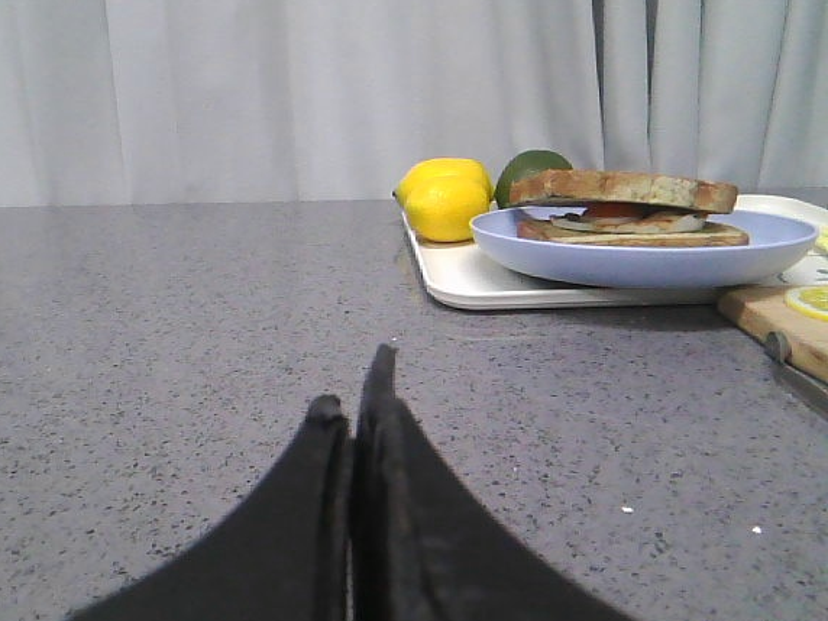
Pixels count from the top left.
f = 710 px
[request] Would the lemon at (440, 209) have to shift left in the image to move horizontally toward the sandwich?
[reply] No.
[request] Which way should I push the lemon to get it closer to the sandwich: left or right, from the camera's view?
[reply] Right.
